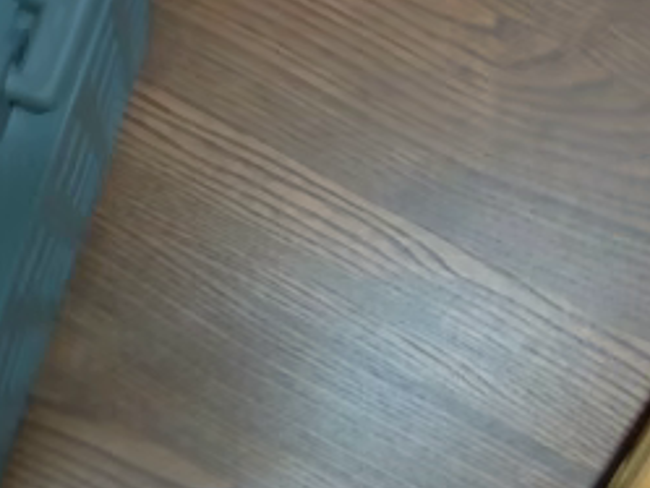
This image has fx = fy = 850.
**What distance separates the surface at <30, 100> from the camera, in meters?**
0.164 meters.

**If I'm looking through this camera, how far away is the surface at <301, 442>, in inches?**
16.8 inches.

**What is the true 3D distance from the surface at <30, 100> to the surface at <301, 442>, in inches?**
11.7 inches.

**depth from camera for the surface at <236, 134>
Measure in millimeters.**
442 millimeters.

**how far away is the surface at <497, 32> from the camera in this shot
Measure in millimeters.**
462 millimeters.

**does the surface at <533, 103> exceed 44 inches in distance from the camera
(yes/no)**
No.

